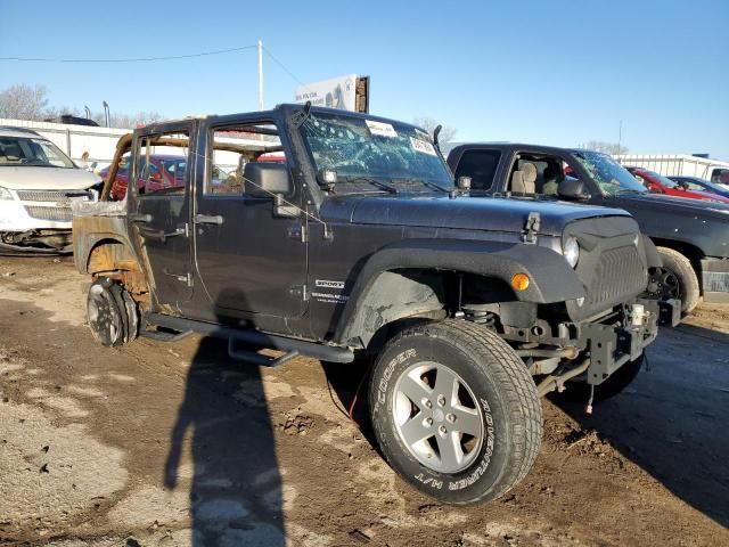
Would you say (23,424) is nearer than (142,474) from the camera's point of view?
No

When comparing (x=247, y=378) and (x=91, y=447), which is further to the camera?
(x=247, y=378)

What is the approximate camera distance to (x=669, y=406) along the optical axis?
14.4 feet

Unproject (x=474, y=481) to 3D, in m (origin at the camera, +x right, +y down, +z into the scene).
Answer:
(0.53, 1.00, 2.84)

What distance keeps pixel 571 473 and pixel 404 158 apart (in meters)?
2.30

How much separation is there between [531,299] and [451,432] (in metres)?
0.82

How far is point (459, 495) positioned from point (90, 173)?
31.4 feet

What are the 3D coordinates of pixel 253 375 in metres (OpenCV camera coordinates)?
(-0.90, 0.83, 4.79)

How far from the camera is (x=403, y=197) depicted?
357 cm

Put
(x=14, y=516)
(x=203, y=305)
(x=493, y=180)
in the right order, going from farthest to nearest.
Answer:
(x=493, y=180), (x=203, y=305), (x=14, y=516)

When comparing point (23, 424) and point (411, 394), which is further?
point (23, 424)

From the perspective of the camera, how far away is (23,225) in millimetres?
9008

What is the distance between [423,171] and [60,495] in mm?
2980

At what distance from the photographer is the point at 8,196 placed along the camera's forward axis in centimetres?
902

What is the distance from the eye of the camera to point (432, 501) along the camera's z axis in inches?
119

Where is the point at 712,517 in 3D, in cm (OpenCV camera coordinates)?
(174, 122, 294)

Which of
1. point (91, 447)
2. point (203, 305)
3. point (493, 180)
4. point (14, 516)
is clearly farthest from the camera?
point (493, 180)

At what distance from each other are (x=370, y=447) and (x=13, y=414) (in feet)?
7.98

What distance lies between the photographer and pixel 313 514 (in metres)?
2.88

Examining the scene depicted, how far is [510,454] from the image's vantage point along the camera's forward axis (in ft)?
8.92

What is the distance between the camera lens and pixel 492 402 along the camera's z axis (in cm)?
276

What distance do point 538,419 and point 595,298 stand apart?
764 millimetres

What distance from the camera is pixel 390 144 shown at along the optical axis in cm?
415
